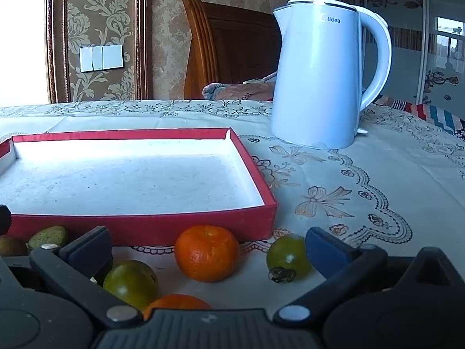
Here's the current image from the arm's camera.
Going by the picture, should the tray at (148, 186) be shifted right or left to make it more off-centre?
left
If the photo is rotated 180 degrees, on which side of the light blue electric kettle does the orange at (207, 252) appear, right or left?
right
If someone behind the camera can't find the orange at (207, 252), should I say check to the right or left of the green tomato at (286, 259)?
left
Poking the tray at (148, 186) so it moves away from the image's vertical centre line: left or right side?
right
